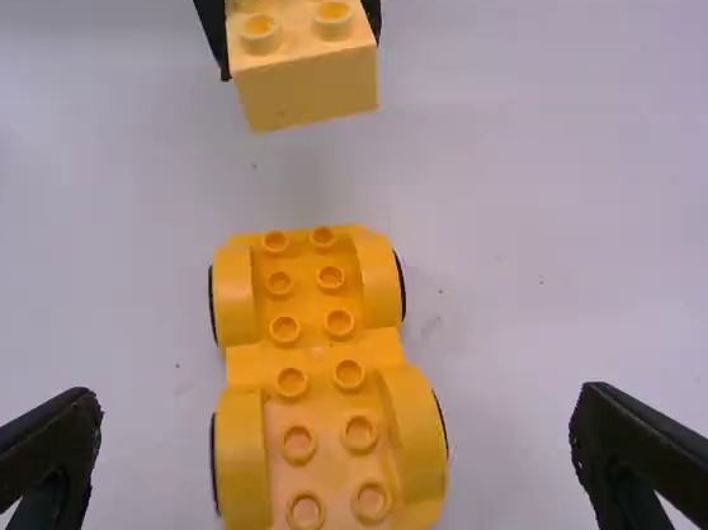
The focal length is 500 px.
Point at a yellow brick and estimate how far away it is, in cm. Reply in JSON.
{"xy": [302, 47], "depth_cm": 10.6}
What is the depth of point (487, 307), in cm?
18.2
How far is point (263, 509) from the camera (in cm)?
11.6
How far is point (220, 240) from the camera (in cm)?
19.5
